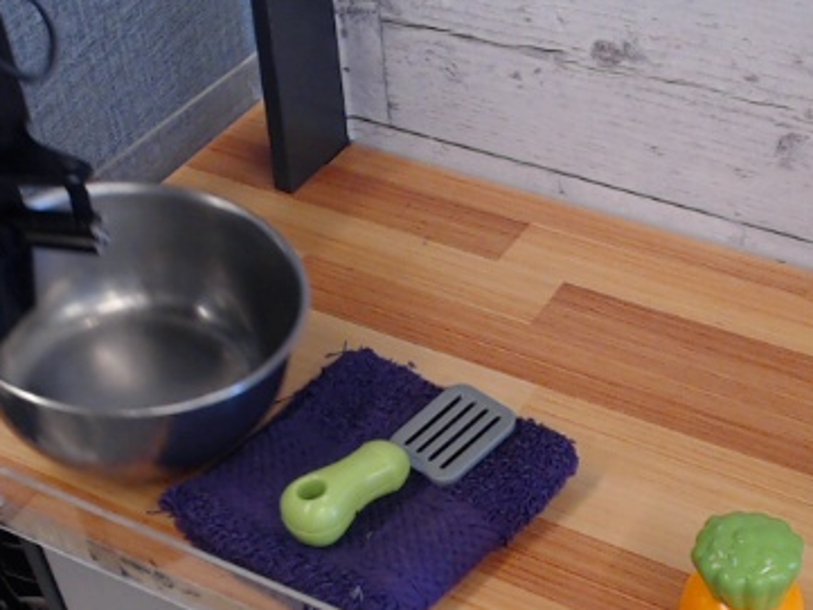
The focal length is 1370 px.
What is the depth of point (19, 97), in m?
0.464
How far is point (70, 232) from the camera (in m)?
0.449
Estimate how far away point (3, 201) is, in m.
0.454
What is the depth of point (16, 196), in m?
0.461
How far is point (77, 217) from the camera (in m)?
0.448
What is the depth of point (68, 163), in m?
0.439
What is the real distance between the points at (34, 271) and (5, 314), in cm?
2.1
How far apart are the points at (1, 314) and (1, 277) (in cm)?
1.5
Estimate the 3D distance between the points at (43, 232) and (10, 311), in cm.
4.3
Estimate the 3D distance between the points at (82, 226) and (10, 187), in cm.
3.3
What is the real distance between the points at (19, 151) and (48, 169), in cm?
1.9
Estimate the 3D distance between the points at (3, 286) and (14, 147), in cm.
4.7
